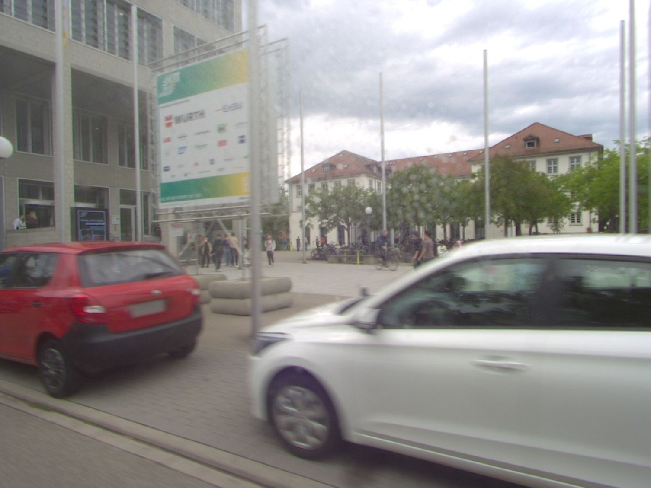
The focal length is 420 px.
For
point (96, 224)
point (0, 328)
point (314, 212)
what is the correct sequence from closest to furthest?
1. point (0, 328)
2. point (96, 224)
3. point (314, 212)

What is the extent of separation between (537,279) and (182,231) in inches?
344

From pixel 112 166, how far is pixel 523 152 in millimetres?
46767

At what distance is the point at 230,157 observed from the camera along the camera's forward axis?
29.4ft

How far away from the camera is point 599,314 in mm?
3092

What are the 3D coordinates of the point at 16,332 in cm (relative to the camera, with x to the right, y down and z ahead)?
(-332, 91, 472)

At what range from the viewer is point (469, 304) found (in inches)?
146

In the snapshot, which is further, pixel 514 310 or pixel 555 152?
pixel 555 152

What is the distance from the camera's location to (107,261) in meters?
5.78

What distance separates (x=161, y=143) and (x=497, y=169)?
19.2 m

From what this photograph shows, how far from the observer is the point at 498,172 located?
82.3 ft

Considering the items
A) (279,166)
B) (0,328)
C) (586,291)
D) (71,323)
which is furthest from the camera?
(279,166)

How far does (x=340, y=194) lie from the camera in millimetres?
28337

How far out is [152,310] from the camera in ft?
15.3

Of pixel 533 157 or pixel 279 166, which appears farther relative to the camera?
pixel 533 157

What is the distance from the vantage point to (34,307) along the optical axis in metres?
4.51

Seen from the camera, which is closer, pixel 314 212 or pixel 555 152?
pixel 314 212

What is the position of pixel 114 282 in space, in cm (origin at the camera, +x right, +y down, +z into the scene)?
(-236, 41, 488)

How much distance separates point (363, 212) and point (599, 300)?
26.1 metres

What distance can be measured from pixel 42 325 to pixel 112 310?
29.5 inches

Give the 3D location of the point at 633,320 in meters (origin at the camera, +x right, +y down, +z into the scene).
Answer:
(2.25, 0.54, 3.00)

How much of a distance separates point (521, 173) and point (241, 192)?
1985 centimetres

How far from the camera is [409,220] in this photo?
104 ft
